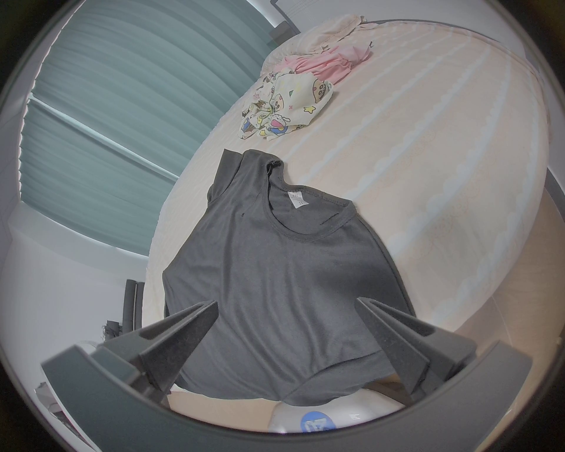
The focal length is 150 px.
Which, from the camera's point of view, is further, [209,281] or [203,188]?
[203,188]

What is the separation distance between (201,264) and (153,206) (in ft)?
6.13

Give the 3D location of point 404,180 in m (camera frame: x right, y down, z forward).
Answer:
(0.133, -0.049, 0.135)

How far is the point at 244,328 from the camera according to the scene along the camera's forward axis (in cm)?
19.0

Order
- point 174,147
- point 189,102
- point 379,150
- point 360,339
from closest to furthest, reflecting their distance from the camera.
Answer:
point 360,339 < point 379,150 < point 189,102 < point 174,147

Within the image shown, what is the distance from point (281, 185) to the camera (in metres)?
0.23

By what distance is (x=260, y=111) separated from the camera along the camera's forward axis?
0.36 m

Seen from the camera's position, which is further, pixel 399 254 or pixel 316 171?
pixel 316 171

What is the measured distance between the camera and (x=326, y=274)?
6.10 inches

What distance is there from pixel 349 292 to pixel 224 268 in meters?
0.21

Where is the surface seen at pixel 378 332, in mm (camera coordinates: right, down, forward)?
(50, 55, 61)

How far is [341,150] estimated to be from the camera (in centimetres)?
20.2

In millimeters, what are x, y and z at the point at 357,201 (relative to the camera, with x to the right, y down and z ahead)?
(86, -28, 164)

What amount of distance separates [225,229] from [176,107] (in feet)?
4.99

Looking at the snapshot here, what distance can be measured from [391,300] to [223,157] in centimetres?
44.5

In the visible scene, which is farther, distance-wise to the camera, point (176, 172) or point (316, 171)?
point (176, 172)

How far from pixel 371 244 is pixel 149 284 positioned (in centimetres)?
110.5

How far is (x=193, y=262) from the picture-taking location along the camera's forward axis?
0.35 metres

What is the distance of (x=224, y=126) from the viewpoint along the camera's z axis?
753 mm

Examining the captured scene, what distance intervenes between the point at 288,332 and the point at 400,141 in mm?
271

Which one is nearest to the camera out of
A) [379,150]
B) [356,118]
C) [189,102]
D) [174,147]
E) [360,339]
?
[360,339]

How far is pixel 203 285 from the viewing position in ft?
0.96

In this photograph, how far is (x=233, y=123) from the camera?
65.3 cm
